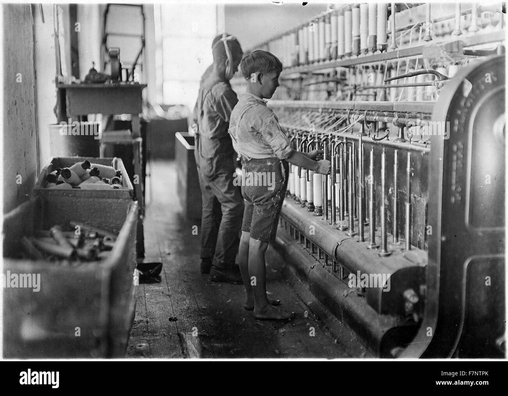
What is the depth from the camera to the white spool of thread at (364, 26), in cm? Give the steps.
Opposite edges: (364, 3), (364, 54)
Actual size parallel to the image plane ≈ 36.1 cm
Size in the image = 54 - 3 = 51 px
Focal length ≈ 530 px
Depth = focal length × actual size / size in the image = 530 × 36.1 / 51 = 375.2 cm
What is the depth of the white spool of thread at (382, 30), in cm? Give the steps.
Opposite edges: (382, 3), (381, 51)
Actual size parallel to the image plane ≈ 32.6 cm
Size in the image = √((382 - 381)² + (51 - 3)²) = 48 px
Depth = focal length × actual size / size in the image = 530 × 32.6 / 48 = 360.0 cm
